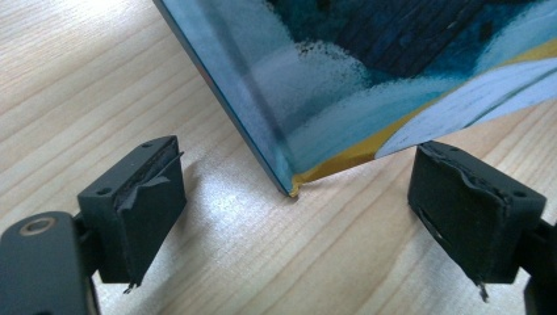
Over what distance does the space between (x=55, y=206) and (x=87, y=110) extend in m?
0.04

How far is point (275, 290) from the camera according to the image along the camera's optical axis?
0.09 metres

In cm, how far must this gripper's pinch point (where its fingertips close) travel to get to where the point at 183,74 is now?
5.7

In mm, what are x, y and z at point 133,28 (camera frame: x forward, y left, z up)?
(131, 67, 60)

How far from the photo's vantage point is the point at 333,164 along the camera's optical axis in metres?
0.10

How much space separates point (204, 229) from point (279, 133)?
4.2cm

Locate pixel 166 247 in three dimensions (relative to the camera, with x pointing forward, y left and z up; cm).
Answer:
(9.6, 3.8, -3.0)

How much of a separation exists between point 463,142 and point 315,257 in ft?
0.25

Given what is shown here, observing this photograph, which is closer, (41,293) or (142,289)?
(41,293)

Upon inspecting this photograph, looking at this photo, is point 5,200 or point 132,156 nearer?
point 132,156

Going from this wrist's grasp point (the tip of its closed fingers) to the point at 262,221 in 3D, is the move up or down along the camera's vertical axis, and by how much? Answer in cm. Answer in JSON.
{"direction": "down", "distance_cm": 2.7}

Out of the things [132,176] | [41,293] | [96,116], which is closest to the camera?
[41,293]

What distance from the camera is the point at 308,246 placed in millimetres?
97

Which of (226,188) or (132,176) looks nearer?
(132,176)

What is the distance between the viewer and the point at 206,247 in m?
0.10

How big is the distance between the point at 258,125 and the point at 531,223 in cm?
7.3

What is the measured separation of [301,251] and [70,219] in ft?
0.22

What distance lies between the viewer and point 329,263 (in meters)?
0.10

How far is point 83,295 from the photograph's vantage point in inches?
1.82

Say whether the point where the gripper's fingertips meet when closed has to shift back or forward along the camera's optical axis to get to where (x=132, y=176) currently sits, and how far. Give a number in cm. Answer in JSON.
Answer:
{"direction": "back", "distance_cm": 3.9}

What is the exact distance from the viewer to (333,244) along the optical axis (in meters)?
0.10

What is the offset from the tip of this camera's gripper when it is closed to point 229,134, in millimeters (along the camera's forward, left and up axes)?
(5, 24, 4)

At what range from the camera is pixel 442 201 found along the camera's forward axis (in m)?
0.08

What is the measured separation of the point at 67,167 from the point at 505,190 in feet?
0.45

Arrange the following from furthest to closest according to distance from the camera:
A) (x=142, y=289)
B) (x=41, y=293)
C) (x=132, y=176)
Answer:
(x=142, y=289)
(x=132, y=176)
(x=41, y=293)

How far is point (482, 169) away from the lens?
0.07 metres

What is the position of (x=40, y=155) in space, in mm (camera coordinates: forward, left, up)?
(107, 90, 1)
